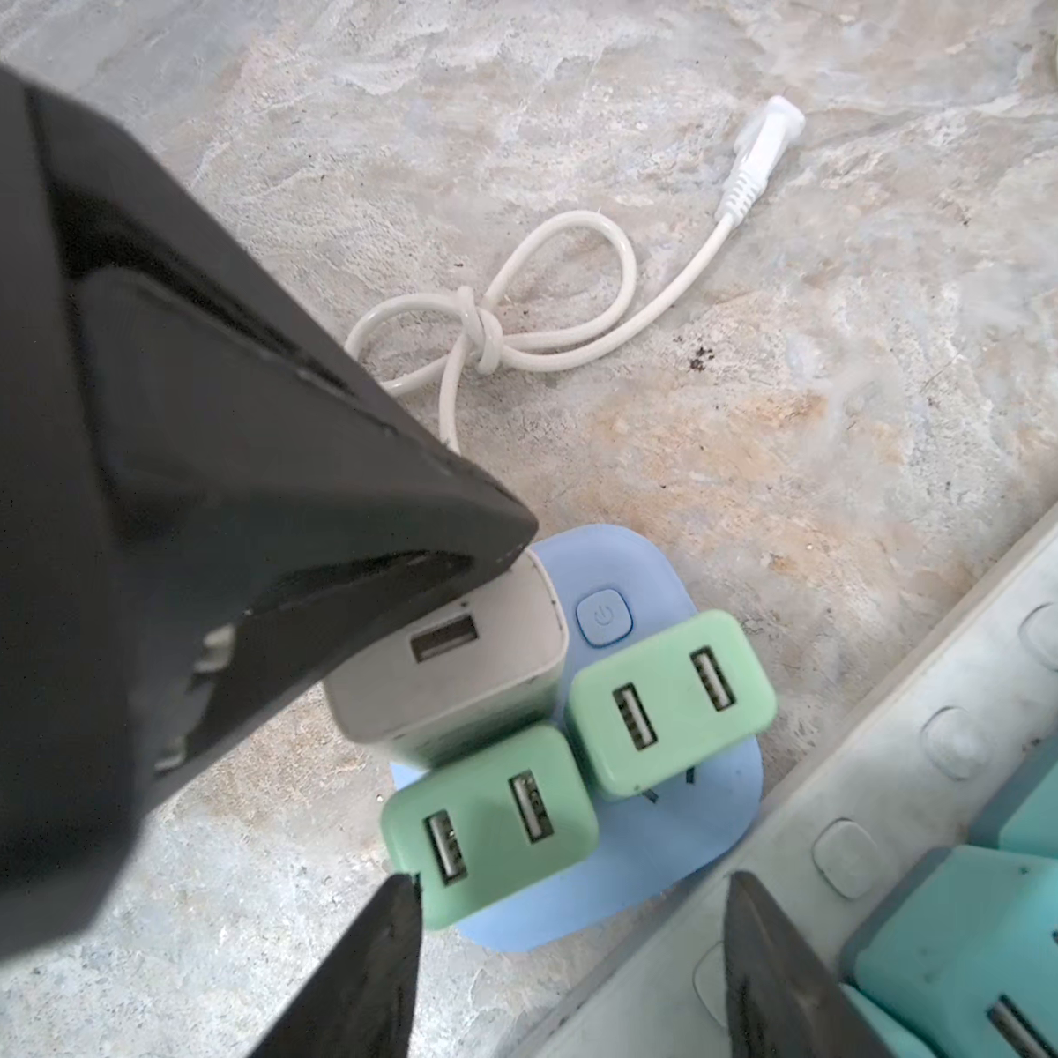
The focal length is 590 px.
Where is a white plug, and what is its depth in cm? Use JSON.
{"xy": [773, 126], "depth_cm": 25.8}
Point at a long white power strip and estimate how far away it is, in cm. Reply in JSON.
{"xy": [890, 787], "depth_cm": 15.7}
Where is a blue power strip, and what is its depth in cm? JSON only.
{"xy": [620, 589], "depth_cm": 18.2}
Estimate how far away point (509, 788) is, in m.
0.115
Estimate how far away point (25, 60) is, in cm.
35.3
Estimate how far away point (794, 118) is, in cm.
26.6
